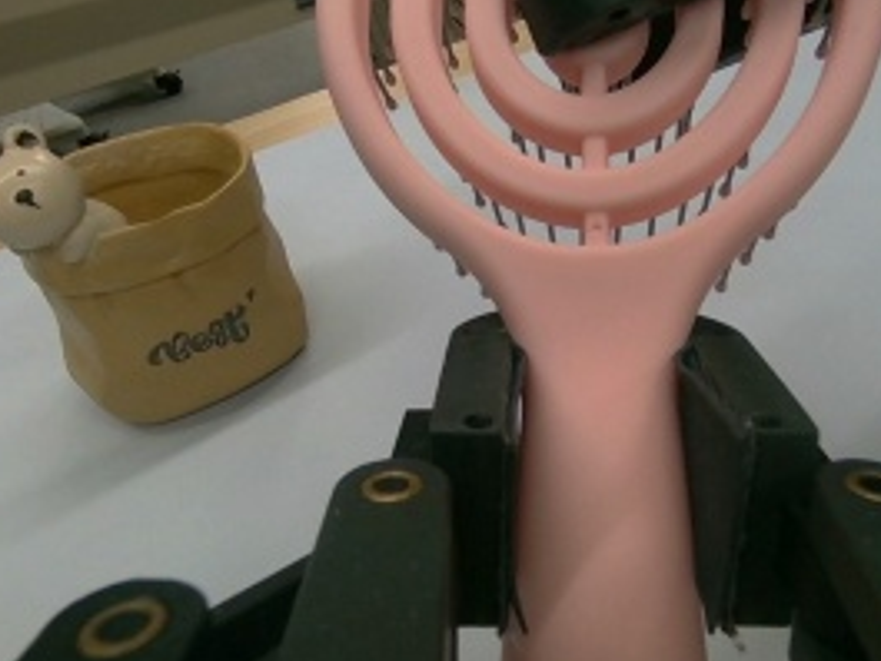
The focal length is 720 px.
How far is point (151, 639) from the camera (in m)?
0.057
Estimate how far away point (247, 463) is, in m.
0.242
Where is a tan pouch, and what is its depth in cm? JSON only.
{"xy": [181, 307], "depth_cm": 22.9}
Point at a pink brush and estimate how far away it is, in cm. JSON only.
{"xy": [596, 283], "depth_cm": 8.0}
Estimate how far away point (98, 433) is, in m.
0.257
